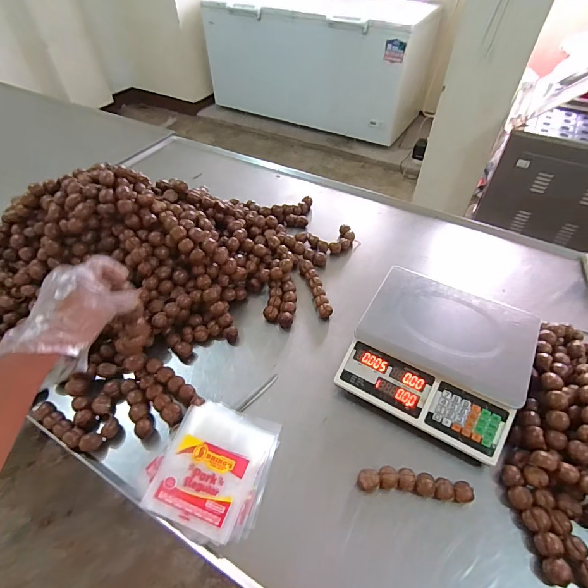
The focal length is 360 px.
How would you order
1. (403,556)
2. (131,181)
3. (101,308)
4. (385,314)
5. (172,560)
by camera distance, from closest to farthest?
(101,308) → (403,556) → (385,314) → (131,181) → (172,560)

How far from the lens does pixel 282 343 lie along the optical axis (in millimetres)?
855

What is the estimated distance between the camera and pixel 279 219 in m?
1.120

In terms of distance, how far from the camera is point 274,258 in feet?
3.293

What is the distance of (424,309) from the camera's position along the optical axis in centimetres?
78.6

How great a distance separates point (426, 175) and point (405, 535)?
1.968m

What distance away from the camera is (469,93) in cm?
175.1

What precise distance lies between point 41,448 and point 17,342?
132.1cm

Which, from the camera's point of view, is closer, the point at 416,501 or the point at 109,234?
the point at 416,501

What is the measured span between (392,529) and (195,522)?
33.0cm

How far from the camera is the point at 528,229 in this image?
186.5 centimetres

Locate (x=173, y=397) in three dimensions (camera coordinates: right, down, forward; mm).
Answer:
(-245, 210, 732)

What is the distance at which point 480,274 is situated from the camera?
3.338 feet

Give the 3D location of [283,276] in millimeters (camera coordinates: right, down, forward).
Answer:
(-27, -46, 947)

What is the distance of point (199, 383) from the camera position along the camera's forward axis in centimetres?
78.4

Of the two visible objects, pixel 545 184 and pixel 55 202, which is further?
pixel 545 184

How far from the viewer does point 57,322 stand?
17.94 inches

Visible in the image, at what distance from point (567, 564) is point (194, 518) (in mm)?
580

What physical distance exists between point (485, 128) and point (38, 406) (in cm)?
212.8

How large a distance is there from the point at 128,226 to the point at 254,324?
37.6cm

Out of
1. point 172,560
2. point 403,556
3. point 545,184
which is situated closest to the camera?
point 403,556

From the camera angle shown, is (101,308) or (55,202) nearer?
(101,308)

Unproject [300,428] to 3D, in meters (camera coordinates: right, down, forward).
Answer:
(0.013, 0.264, 0.708)
